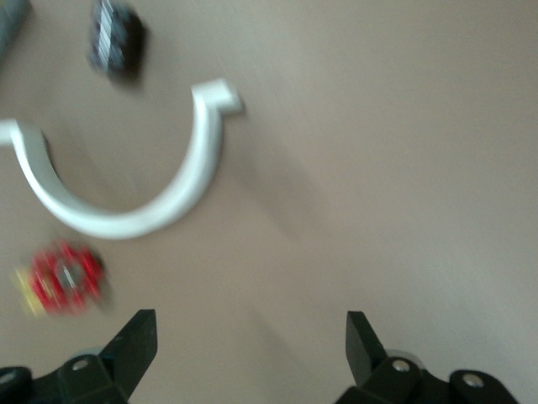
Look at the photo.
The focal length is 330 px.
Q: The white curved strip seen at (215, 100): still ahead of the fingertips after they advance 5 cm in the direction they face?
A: Yes
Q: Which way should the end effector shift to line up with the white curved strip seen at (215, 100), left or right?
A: Left
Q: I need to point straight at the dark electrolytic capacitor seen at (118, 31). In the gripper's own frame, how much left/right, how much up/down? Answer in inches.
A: Left by 3.9 in, up by 7.1 in
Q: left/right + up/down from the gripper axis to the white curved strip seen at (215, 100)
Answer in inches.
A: Left by 1.2 in, up by 5.1 in
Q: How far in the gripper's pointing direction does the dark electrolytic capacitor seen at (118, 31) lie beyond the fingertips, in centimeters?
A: About 8.5 cm
